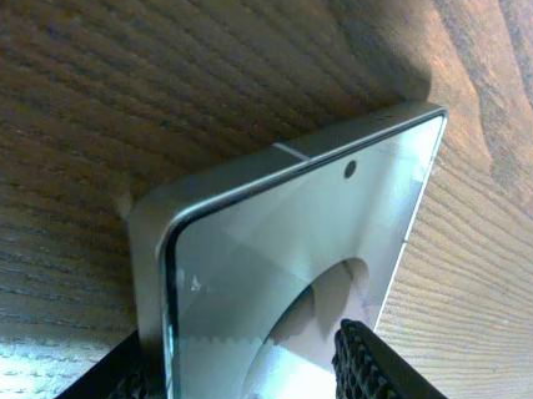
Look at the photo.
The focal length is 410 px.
The separation between the fingertips and the phone measures 0.03 m.
